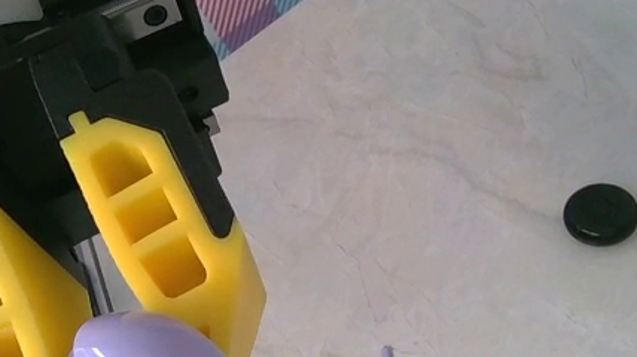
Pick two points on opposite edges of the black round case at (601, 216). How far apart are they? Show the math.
Real span ~ 4.8 cm
Opposite edges: (601, 183), (601, 246)
Span in pixels = 246 - 183 = 63 px
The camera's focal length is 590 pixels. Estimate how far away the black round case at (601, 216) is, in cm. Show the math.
Distance from the camera = focal length * real span / span in pixels = 590 * 4.8 / 63 = 45.0 cm
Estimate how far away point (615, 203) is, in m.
0.418
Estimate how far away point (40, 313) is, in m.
0.113
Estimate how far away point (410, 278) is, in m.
0.477
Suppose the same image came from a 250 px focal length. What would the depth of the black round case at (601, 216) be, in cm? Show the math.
Distance from the camera = focal length * real span / span in pixels = 250 * 4.8 / 63 = 19.0 cm
